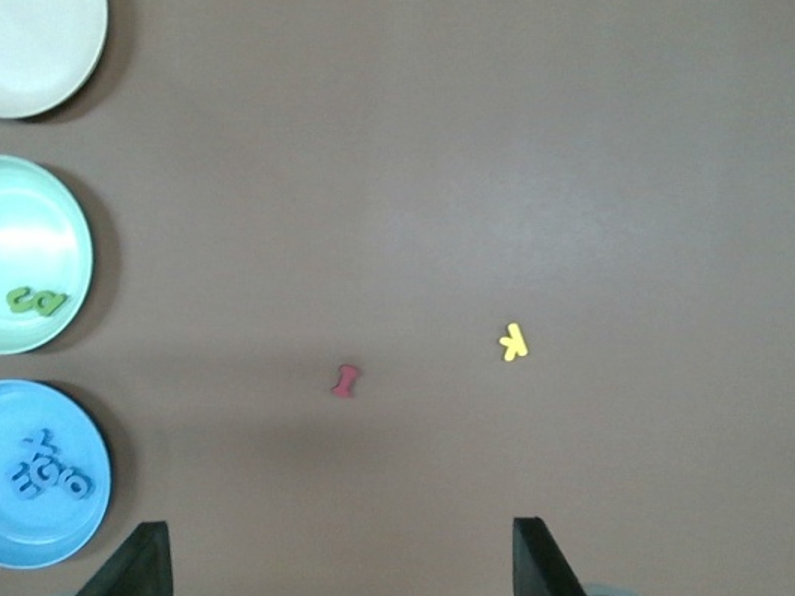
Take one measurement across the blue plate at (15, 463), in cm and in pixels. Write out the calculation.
Physical size ≈ 19.9 cm
Edge pixels: (18, 380), (18, 568)
Apparent size = 568 − 380 = 188 px
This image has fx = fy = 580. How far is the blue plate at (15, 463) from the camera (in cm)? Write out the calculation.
Depth = focal length × physical size / apparent size = 580 × 19.9 / 188 = 61.4 cm
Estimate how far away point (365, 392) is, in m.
0.584
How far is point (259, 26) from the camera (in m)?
0.569
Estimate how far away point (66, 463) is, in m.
0.608
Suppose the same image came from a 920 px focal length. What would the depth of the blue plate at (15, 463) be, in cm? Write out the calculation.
Depth = focal length × physical size / apparent size = 920 × 19.9 / 188 = 97.4 cm
